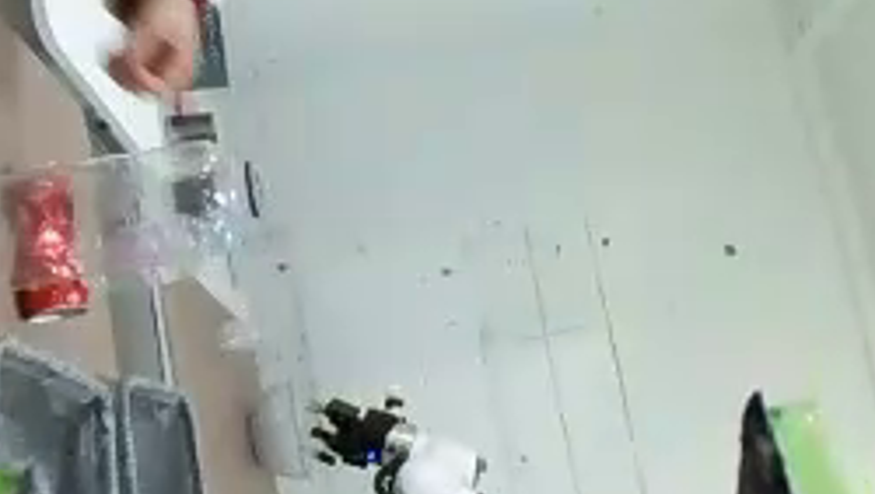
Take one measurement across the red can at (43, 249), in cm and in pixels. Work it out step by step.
True size: about 12.1 cm
Edges: (31, 175), (56, 320)
Apparent size = sqrt((56 - 31)^2 + (320 - 175)^2) = 147 px
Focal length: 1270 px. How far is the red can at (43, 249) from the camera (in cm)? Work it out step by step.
Distance = focal length * true size / apparent size = 1270 * 12.1 / 147 = 104.5 cm
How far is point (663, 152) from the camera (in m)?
3.786
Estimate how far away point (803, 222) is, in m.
3.667
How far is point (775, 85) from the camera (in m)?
3.835
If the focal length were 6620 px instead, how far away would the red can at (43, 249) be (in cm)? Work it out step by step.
Distance = focal length * true size / apparent size = 6620 * 12.1 / 147 = 544.9 cm
